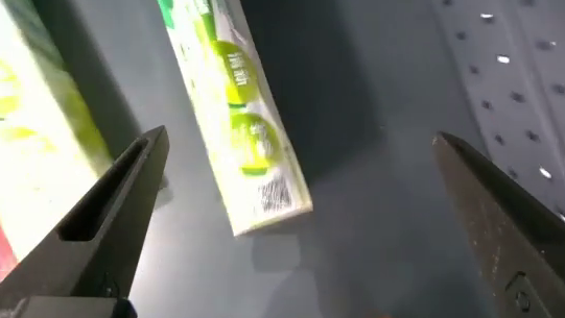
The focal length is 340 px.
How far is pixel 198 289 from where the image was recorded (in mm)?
208

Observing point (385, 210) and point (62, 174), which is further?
point (385, 210)

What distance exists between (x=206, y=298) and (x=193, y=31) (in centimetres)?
15.4

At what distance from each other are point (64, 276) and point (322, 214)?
6.55 inches

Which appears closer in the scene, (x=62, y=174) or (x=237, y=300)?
(x=62, y=174)

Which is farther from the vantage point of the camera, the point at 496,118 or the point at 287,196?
the point at 496,118

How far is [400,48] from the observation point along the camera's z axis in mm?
226

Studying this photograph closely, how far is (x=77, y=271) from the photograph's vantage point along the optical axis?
0.07m

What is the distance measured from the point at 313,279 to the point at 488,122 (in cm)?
15.5

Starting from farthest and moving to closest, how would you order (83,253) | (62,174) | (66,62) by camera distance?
(66,62), (62,174), (83,253)

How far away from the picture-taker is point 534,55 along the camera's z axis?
7.18 inches

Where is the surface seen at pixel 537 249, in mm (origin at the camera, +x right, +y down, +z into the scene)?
(55, 20, 75)

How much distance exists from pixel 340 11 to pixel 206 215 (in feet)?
0.52

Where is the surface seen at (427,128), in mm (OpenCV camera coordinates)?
(97, -20, 228)

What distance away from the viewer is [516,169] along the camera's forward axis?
223 millimetres

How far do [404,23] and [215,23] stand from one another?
0.452 feet

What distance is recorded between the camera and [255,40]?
216 millimetres

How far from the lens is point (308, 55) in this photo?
0.721 feet

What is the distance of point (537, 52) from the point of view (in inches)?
7.12

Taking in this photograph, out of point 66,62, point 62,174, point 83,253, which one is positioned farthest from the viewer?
point 66,62

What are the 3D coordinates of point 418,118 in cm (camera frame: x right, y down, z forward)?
(9.0, -2.7, 22.7)

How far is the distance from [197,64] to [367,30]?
4.86 inches

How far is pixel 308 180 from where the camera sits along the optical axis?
0.711ft
